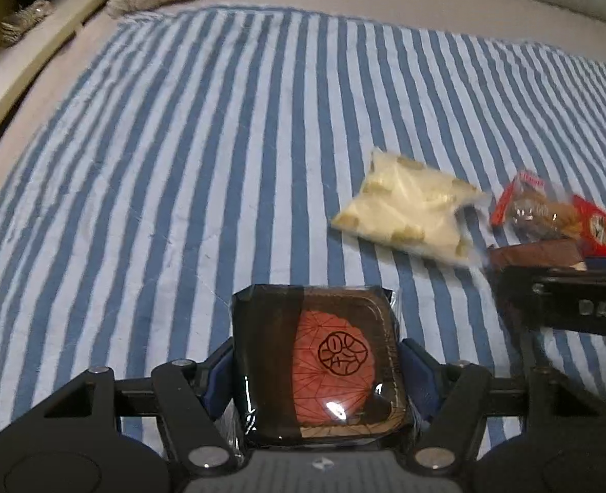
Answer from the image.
Input: What is the Euclidean distance between the striped blanket @ (200, 169) and the brown packet @ (536, 252) (cm)?
Output: 22.5
Input: Looking at this photo, what's the depth of the spot at (480, 387) (cm)?
Output: 8.2
Input: How much distance separates the camera from the black snack packet @ (323, 354) (cm)?
Output: 13.2
